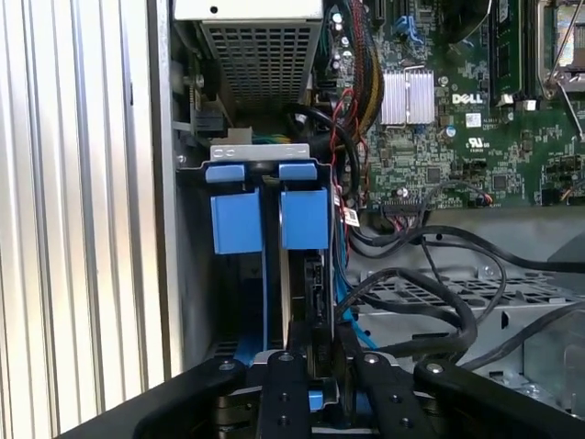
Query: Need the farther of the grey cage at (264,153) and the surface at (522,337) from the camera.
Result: surface at (522,337)
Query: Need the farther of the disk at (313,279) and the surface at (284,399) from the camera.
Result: disk at (313,279)
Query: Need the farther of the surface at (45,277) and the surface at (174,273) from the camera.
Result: surface at (45,277)
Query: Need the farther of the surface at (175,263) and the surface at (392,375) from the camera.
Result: surface at (175,263)
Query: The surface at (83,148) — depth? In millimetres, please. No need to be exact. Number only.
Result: 300
